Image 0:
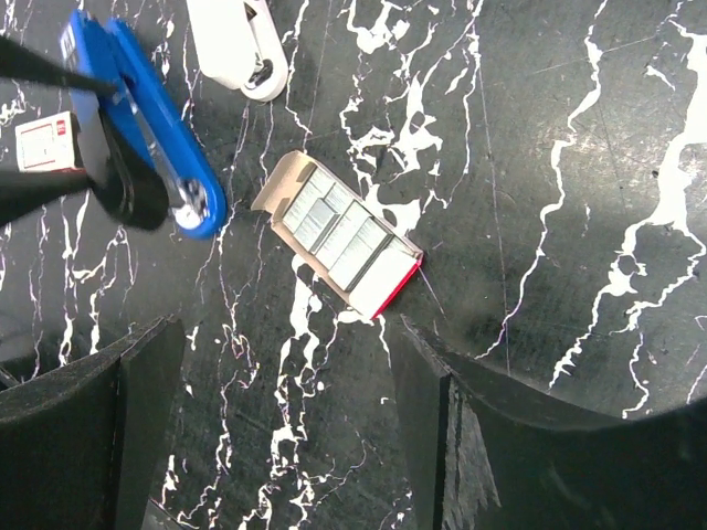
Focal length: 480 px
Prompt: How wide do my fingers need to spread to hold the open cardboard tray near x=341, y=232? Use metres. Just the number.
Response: 0.040

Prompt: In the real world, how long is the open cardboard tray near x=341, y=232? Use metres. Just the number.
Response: 0.083

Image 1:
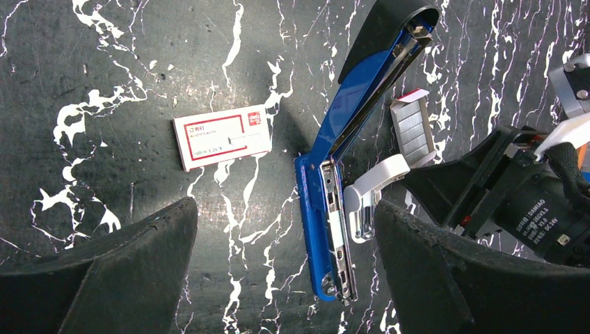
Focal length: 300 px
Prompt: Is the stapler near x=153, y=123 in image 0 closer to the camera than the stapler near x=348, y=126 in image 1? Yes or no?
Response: no

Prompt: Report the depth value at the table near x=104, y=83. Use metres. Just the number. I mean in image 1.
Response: 0.198

